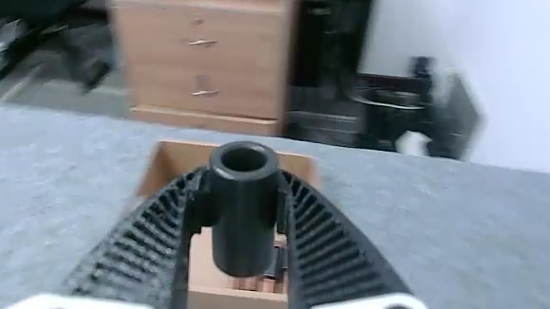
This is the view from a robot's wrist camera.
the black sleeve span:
43 mm
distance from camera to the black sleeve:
123 mm
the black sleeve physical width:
18 mm
